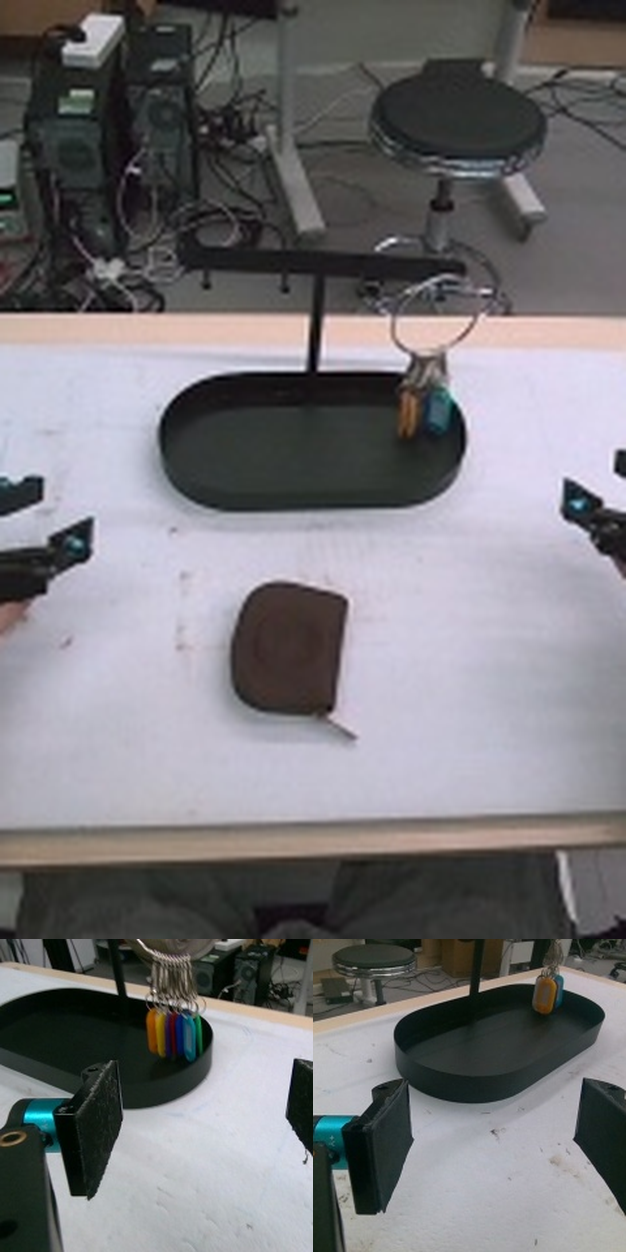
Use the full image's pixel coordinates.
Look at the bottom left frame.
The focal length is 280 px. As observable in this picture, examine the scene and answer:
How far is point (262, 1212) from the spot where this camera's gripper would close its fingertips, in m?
0.10

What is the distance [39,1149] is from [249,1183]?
15.7 centimetres

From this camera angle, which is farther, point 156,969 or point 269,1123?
point 156,969

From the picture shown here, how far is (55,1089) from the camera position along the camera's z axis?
29.1 centimetres

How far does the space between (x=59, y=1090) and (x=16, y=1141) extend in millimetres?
225

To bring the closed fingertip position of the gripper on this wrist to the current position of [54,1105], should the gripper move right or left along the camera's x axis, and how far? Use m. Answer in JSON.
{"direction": "left", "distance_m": 0.049}

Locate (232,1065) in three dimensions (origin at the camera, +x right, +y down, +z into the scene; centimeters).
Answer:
(8.0, -3.2, 29.1)

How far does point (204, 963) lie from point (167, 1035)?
134.0 cm

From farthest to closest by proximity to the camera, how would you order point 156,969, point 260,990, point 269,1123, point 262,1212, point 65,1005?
point 260,990 → point 65,1005 → point 156,969 → point 269,1123 → point 262,1212

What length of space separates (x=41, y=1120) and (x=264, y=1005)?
75.52 inches

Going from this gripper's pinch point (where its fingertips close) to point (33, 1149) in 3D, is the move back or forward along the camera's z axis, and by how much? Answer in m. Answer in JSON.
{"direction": "back", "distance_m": 0.041}

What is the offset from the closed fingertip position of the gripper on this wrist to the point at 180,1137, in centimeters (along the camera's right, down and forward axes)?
(0.0, 2.7, 11.5)

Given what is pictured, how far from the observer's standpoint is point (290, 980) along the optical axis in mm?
2013

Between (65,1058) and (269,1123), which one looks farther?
(65,1058)

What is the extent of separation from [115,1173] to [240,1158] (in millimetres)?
92

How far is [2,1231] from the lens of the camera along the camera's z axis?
0.05 m

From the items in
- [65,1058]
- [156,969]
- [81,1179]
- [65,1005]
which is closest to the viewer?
[81,1179]

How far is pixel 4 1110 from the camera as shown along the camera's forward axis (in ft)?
0.91

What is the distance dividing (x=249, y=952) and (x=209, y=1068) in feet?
5.19

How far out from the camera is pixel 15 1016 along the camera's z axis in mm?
409

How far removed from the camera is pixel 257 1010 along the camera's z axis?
1.321 feet

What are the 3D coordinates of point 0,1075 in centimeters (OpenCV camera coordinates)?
(-16.8, -2.2, 32.2)

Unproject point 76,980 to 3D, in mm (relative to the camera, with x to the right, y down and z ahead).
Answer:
(-146, -213, 536)

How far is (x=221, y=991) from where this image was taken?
5.177 feet

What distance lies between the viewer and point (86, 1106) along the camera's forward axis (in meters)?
0.08

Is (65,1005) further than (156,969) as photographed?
Yes

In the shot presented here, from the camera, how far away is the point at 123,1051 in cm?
33.0
